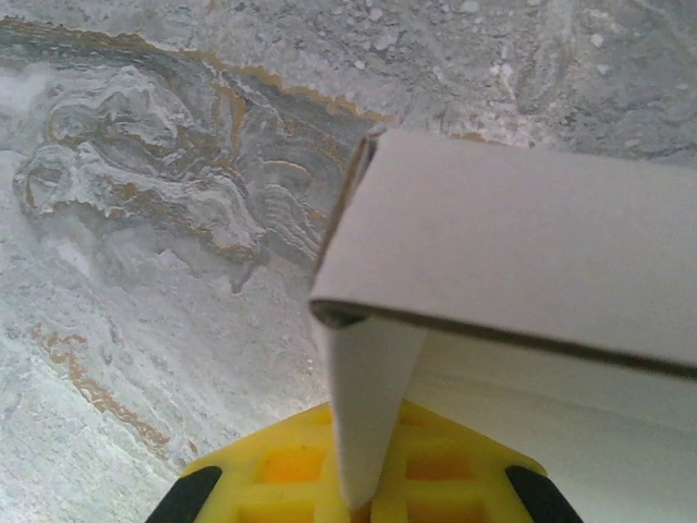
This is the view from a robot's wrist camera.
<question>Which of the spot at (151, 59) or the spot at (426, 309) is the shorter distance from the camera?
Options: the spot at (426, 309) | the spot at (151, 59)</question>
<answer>the spot at (426, 309)</answer>
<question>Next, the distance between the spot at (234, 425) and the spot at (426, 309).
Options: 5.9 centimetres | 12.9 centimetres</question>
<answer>12.9 centimetres</answer>
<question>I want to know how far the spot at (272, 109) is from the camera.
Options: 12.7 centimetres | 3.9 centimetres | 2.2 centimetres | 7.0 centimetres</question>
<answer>12.7 centimetres</answer>
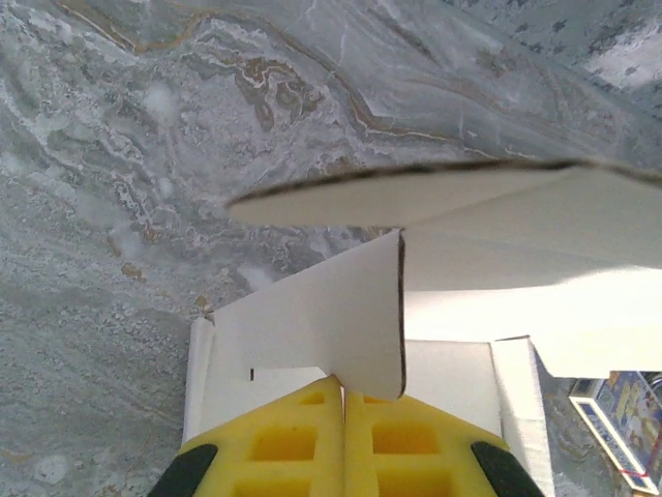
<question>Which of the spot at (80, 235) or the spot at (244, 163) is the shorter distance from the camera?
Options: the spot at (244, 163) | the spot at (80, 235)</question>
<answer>the spot at (80, 235)</answer>
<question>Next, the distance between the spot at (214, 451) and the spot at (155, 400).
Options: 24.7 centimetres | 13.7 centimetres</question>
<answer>13.7 centimetres</answer>
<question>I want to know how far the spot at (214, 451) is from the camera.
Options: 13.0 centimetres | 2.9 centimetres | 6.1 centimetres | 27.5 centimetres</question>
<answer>6.1 centimetres</answer>
